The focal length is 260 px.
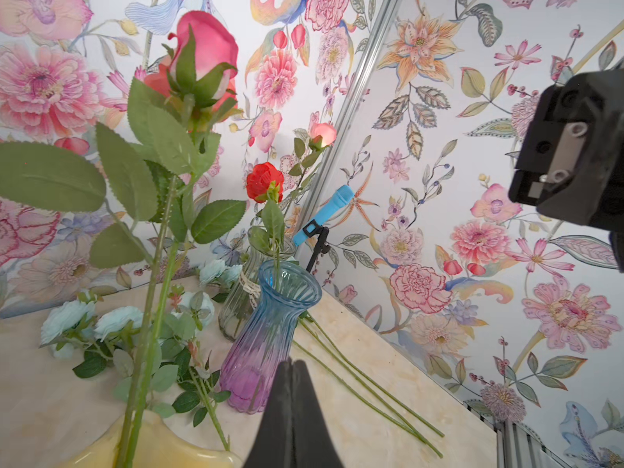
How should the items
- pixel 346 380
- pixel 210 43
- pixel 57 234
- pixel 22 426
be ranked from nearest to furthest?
pixel 210 43 < pixel 22 426 < pixel 57 234 < pixel 346 380

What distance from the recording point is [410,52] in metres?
0.75

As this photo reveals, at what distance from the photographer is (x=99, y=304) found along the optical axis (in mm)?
468

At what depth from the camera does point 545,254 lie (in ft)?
2.10

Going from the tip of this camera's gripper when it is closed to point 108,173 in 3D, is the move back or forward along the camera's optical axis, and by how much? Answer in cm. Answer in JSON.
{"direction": "forward", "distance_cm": 5.1}

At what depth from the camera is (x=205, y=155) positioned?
0.21 meters

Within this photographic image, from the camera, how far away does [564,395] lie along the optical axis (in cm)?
64.4

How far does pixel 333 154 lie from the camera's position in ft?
2.91

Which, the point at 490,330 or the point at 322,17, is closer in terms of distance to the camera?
the point at 322,17

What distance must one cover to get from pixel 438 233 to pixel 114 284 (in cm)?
78.9

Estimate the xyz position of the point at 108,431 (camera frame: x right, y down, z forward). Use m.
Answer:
(-0.120, 0.109, 0.148)

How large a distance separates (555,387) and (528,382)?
1.82 inches

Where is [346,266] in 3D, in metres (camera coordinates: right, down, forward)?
(0.113, 0.101, 0.903)

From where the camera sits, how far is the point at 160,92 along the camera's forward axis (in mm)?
213

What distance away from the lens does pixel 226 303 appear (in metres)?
0.54

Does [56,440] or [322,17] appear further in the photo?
[322,17]

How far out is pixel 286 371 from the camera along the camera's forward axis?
87 mm

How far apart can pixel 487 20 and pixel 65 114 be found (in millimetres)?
887

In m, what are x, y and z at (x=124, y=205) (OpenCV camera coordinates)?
(-0.120, -0.017, 0.159)

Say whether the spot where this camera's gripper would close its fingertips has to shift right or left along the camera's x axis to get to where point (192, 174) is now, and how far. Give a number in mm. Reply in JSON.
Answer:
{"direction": "left", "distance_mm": 83}

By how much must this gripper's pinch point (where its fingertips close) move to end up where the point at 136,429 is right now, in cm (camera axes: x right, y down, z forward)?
(-10.0, 6.3, 5.8)

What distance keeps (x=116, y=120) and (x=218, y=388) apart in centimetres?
42.9

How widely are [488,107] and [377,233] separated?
0.40 meters

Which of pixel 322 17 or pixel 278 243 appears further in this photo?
pixel 322 17

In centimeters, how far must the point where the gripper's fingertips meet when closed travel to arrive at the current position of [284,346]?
32.9

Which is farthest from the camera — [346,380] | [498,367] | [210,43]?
[498,367]

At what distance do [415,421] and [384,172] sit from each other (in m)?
0.59
